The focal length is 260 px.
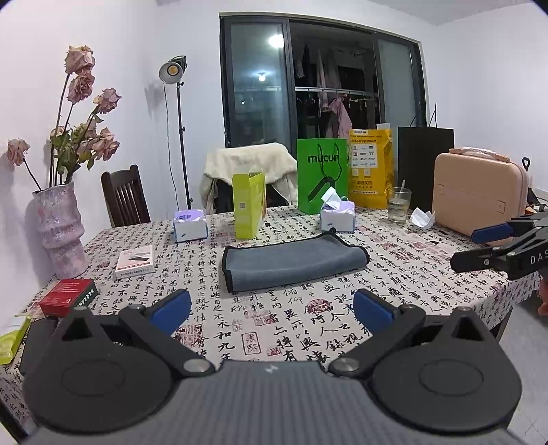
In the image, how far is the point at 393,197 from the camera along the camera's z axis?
74.0 cm

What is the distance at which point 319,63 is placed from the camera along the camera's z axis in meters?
3.03

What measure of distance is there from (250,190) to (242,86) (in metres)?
1.91

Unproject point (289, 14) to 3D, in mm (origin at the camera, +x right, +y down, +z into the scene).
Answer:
(164, -2078, 1838)

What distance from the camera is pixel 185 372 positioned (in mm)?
55

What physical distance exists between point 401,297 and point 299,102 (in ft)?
10.20

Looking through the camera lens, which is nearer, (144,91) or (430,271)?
(430,271)

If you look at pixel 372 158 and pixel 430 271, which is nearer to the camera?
pixel 430 271

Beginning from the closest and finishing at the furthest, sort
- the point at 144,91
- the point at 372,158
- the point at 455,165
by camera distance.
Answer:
the point at 455,165 → the point at 372,158 → the point at 144,91

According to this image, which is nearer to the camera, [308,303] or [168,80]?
[308,303]

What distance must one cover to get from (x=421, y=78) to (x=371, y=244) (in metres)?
2.90

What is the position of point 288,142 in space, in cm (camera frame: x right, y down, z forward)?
(15.9, -82.0, 236.8)

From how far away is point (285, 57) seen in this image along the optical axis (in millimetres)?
2039

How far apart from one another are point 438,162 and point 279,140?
6.193ft

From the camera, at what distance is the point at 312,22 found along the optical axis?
1976 millimetres

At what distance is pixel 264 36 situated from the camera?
195.8 cm

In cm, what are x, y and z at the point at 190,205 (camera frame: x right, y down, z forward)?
(-66.8, -18.7, 200.8)

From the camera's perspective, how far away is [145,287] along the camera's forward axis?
48.1cm

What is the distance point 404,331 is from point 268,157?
1.67 meters

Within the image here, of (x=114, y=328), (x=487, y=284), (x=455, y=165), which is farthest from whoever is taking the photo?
(x=455, y=165)

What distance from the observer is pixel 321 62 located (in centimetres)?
301.8

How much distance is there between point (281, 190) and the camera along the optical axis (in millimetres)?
1726

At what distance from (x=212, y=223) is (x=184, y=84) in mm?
1588
